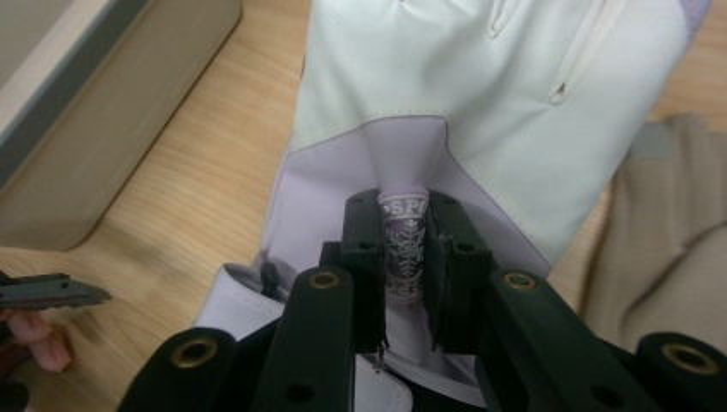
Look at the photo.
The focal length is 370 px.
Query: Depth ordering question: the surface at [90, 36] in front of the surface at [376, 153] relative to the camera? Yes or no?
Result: no
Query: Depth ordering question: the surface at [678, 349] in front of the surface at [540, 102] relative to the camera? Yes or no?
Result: yes
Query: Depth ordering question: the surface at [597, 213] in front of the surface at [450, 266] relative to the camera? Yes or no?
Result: no
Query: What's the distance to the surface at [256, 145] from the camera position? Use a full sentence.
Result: Relative to the camera, the surface at [256, 145] sits at a depth of 0.270 meters.
